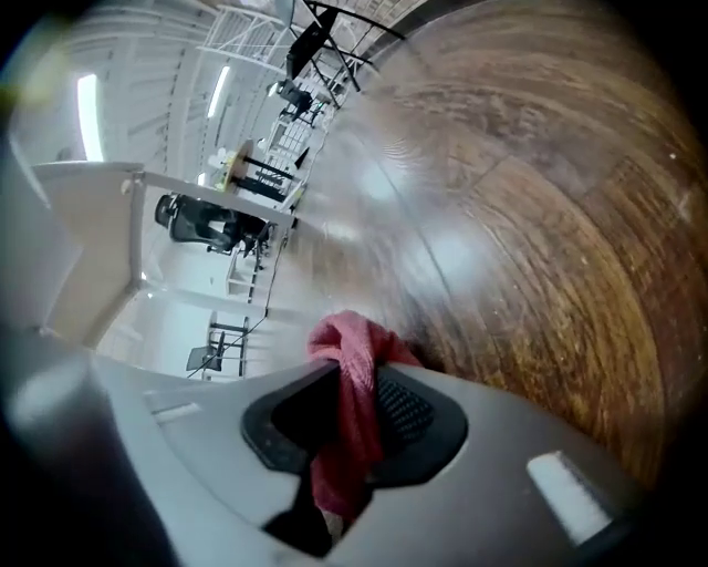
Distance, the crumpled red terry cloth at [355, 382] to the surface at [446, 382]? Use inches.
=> 2.0
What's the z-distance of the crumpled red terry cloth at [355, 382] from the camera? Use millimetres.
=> 93
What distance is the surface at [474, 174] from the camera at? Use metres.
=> 0.108
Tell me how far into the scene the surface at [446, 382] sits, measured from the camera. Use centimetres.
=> 7.0
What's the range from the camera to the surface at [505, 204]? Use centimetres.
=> 8.7
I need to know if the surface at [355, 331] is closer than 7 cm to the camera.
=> No
